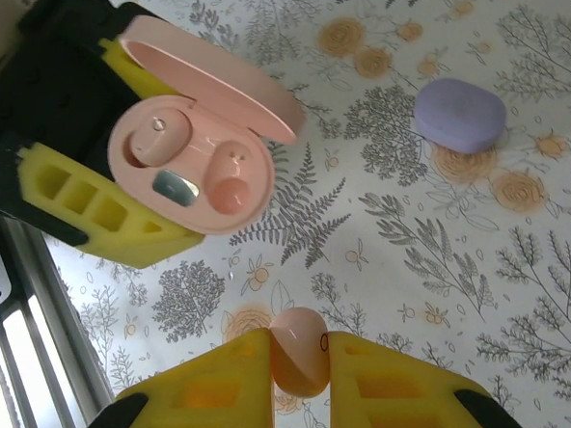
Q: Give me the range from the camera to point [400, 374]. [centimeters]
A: Approx. 7.1 cm
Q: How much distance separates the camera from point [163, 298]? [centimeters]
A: Approx. 29.7 cm
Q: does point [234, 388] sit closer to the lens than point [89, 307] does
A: Yes
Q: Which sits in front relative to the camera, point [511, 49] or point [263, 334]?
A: Point [263, 334]
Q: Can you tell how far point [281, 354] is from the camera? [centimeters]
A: Approx. 8.5 cm
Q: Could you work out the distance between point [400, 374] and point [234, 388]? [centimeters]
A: Approx. 3.2 cm
